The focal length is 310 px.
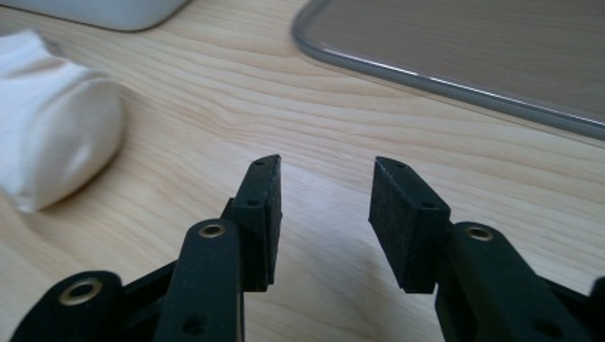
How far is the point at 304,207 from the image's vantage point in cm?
13.2

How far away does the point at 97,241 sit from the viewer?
13.3 cm

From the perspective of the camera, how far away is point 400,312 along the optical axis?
0.347 feet

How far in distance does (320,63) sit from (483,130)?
0.318 feet

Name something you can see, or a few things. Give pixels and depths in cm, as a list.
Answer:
- sock (57,143): 13.6 cm

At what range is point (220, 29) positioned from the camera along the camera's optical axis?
22.1 centimetres

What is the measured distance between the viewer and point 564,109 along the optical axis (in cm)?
14.7

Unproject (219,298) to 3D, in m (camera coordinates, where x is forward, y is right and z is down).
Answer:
(0.050, -0.013, 0.021)

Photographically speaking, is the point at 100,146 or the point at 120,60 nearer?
the point at 100,146

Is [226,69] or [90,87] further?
[226,69]

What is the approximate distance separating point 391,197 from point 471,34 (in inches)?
6.18

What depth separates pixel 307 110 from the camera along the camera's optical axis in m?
0.17

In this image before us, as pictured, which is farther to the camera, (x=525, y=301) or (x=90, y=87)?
(x=90, y=87)

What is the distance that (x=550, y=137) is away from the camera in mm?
141

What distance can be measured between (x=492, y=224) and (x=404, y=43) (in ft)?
0.39

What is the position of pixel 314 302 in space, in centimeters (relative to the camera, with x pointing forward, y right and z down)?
(11.0, 0.4, 4.7)

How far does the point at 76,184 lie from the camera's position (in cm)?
14.3

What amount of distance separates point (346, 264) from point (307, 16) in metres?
0.17
